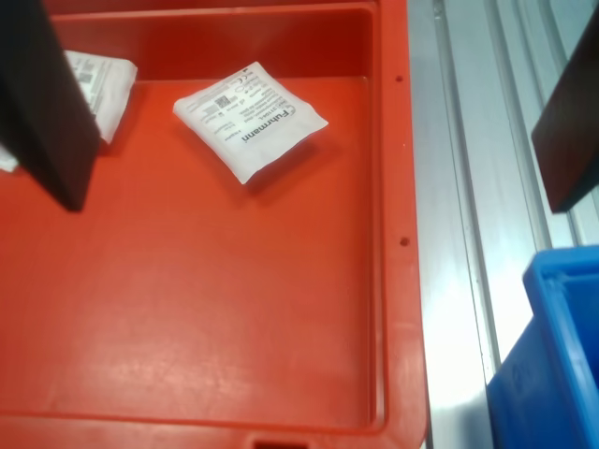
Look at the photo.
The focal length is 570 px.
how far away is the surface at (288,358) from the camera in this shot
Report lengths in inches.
13
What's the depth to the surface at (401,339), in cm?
24
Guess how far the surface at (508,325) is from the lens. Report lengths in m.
0.32
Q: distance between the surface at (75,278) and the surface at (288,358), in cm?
14
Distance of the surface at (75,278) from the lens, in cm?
36
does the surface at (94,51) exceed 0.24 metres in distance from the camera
Yes
